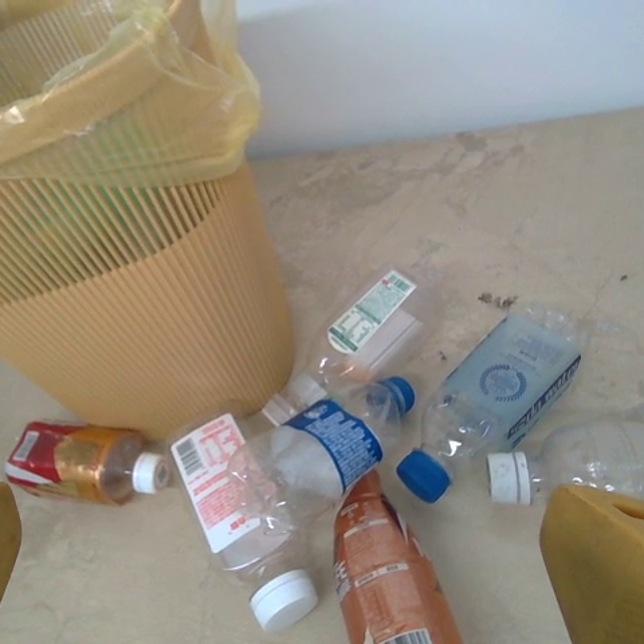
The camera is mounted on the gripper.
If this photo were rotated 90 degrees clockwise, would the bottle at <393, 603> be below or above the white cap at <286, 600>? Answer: below
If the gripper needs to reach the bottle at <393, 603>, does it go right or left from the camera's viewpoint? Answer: right
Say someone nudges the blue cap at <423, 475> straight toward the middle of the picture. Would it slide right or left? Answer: left
